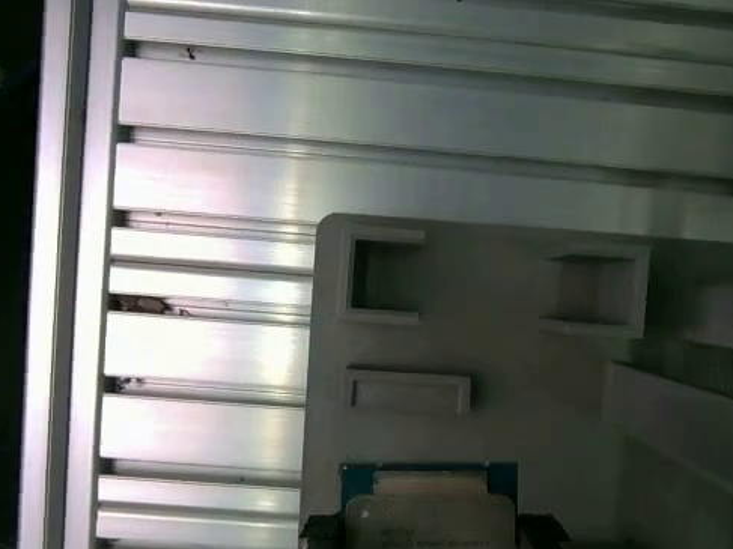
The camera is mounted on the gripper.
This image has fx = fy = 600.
[INFO] measured depth of point <30, 116>: 1.089 meters
[INFO] distance from camera to the grey holder tray at <515, 346>: 0.276 meters
[INFO] distance between the grey holder tray at <515, 346> and point <182, 81>: 0.198 meters
[INFO] d(point <30, 116>, point <307, 260>): 1.020 meters
